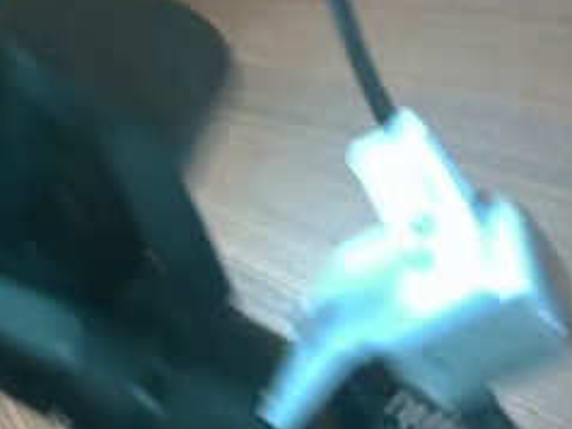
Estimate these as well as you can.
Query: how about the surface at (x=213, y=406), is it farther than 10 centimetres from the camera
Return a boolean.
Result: True
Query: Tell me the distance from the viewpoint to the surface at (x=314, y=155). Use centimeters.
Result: It's 64 centimetres away.
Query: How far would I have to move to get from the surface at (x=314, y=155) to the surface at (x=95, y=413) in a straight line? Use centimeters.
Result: 46 centimetres
